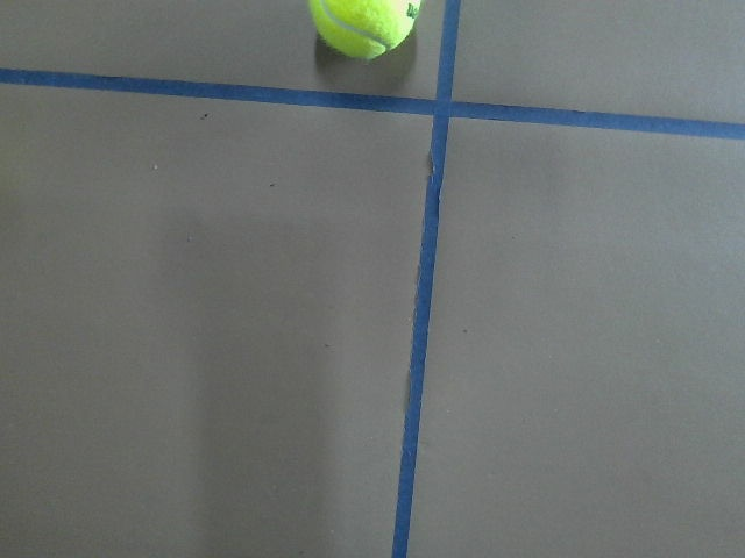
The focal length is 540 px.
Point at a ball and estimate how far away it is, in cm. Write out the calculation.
Location: (363, 29)
Opposite edges: (318, 30), (410, 30)
Size in pixels = 410 - 318 = 92 px
Real size ≈ 5.5 cm
Depth = focal length × real size / size in pixels = 540 × 5.5 / 92 = 32.3 cm
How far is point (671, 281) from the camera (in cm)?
35.7
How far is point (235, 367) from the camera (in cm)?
37.2
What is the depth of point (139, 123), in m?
0.367
